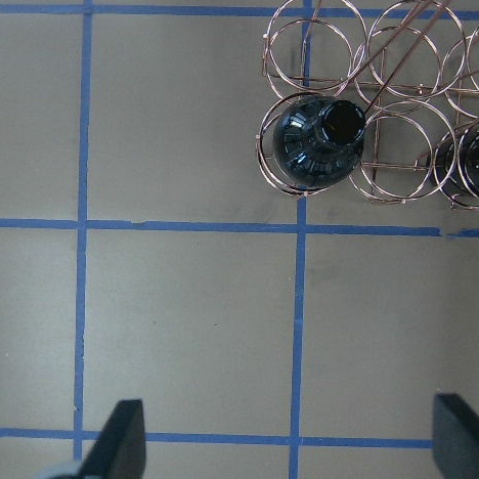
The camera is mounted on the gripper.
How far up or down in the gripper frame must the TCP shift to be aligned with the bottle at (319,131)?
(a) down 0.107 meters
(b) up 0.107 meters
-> b
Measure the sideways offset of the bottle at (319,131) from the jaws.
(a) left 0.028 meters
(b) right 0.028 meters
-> b
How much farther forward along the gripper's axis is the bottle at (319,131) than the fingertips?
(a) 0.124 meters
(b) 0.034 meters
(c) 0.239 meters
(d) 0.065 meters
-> a
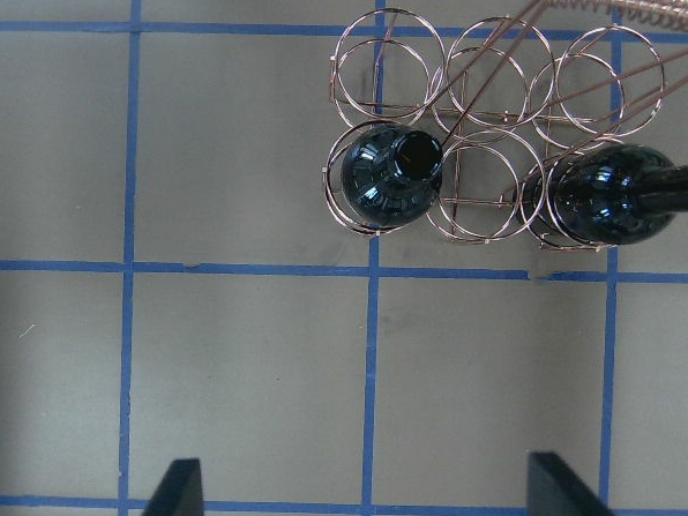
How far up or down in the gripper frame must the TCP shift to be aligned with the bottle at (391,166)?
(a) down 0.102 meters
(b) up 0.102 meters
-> b
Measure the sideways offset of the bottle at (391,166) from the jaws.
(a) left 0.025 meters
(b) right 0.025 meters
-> b
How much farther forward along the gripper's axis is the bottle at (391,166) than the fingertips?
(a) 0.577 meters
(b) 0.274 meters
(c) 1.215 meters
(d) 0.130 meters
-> d
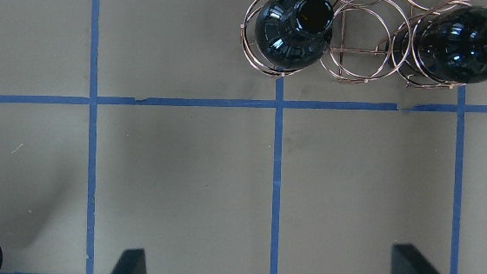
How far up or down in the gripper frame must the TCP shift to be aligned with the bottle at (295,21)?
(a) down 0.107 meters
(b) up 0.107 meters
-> b
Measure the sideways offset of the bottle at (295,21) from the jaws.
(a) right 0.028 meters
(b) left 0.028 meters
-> a
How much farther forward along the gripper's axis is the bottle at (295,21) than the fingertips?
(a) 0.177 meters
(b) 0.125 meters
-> b
